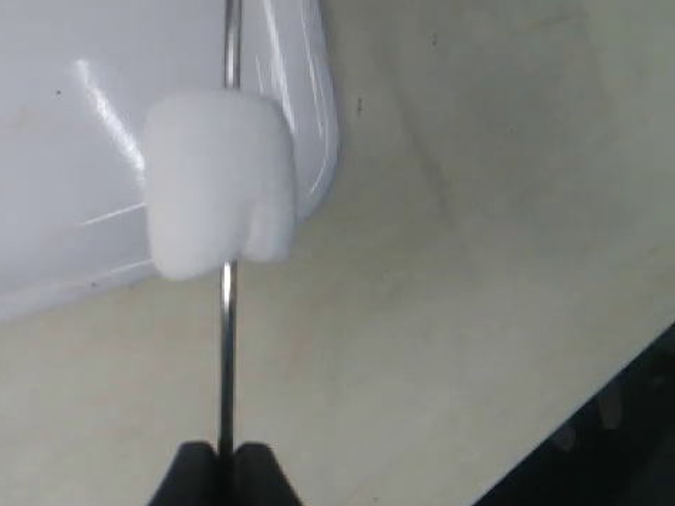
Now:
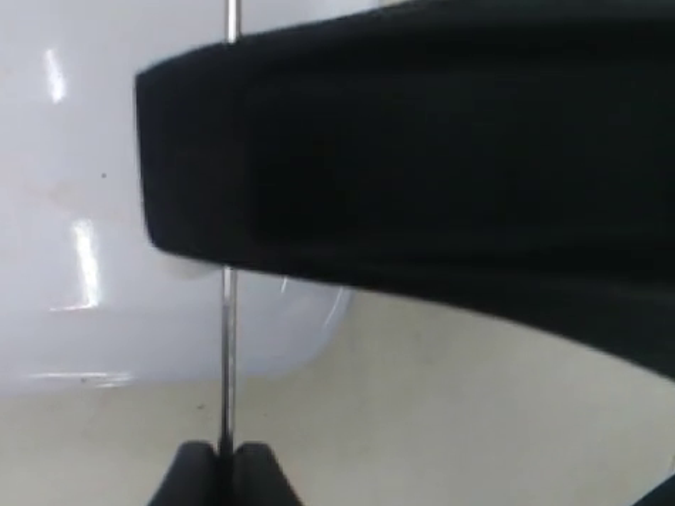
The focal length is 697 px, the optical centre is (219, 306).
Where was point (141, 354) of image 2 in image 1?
[148, 251]
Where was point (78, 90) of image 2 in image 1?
[13, 20]
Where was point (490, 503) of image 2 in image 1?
[559, 311]
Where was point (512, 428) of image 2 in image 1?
[566, 231]
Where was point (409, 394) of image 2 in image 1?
[439, 224]
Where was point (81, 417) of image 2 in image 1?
[111, 319]
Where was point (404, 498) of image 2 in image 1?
[459, 325]
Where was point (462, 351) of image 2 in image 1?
[488, 168]
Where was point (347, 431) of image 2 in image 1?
[380, 275]
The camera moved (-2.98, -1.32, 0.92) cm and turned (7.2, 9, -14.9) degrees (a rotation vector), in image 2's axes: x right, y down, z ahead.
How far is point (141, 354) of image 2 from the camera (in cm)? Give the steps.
Match in image 1: (148, 251)
Lens distortion: small
Without the rotation = (148, 251) rotated by (-7.2, -9, 14.9) degrees = (42, 306)
Disparity in x = 42 - 141 = -99 px
Pixels from centre = 42 - 219 = -177 px
Depth = (focal length · move right - pixels from centre · move ahead) / disparity = (697 · (-2.98) - (-177) · 0.92) / (-99) = (-2077.06 - (-162.84)) / (-99) = -1914.22 / (-99) = 19.3 cm
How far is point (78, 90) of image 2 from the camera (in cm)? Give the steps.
Match in image 1: (13, 20)
Lens distortion: small
Without the rotation = (13, 20) rotated by (-7.2, -9, 14.9) degrees = (-27, 49)
Disparity in x = -27 - 78 = -105 px
Pixels from centre = -27 - 219 = -246 px
Depth = (focal length · move right - pixels from centre · move ahead) / disparity = (697 · (-2.98) - (-246) · 0.92) / (-105) = (-2077.06 - (-226.32)) / (-105) = -1850.74 / (-105) = 17.6 cm
